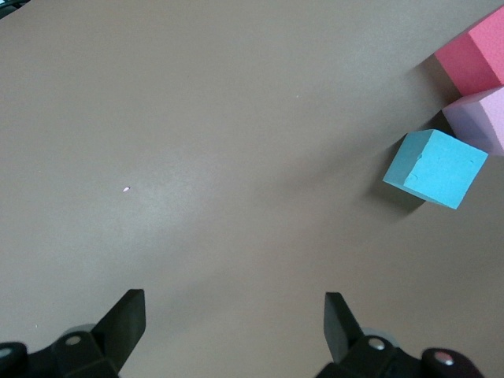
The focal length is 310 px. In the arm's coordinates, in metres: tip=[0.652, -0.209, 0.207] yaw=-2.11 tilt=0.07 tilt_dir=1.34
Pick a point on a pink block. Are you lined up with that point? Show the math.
Pink block: at (471, 58)
Spot straight below the gripper: (257, 224)
Error right in the image ≈ 0.214 m
Error up in the image ≈ 0.174 m
Image right, in the arm's axes = (cos(yaw), sin(yaw)) = (cos(-2.11), sin(-2.11)) = (-0.513, -0.858)
Image up, in the arm's axes = (-sin(yaw), cos(yaw)) = (0.858, -0.513)
Move = error right × image right + error up × image up = 0.214 × (-0.513, -0.858) + 0.174 × (0.858, -0.513) = (0.040, -0.273) m
New position = tip + move = (0.652, -0.209) + (0.040, -0.273) = (0.692, -0.482) m
Distance to move = √(0.040² + (-0.273)²) = 0.276 m
Lined up (within 0.02 m)? 0.276 ≥ 0.02, so no
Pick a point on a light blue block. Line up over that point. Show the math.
Light blue block: at (435, 167)
Spot straight below the gripper: (257, 224)
Error right in the image ≈ 0.180 m
Error up in the image ≈ 0.069 m
Image right, in the arm's axes = (cos(yaw), sin(yaw)) = (cos(-2.11), sin(-2.11)) = (-0.513, -0.858)
Image up, in the arm's axes = (-sin(yaw), cos(yaw)) = (0.858, -0.513)
Move = error right × image right + error up × image up = 0.180 × (-0.513, -0.858) + 0.069 × (0.858, -0.513) = (-0.033, -0.190) m
New position = tip + move = (0.652, -0.209) + (-0.033, -0.190) = (0.619, -0.399) m
Distance to move = √((-0.033)² + (-0.190)²) = 0.193 m
Lined up to begin with (within 0.02 m)? 0.193 ≥ 0.02, so no
